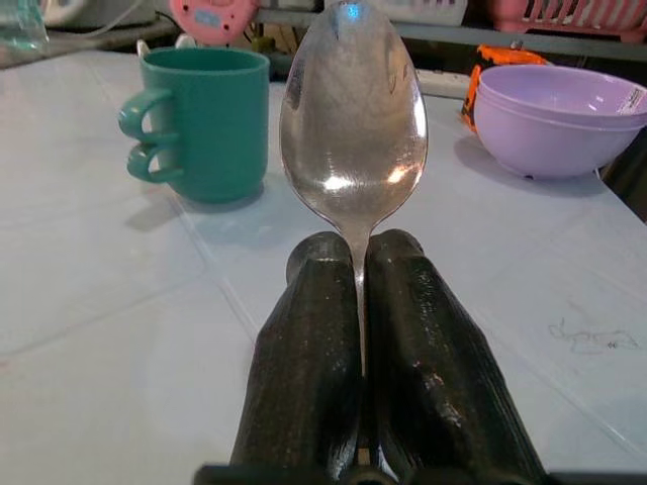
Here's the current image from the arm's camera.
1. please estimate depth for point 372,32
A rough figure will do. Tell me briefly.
Close to 12 centimeters.
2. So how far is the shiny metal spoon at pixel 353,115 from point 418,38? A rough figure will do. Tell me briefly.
Around 55 centimeters, point to point.
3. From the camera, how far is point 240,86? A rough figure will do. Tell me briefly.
Close to 25 centimeters.
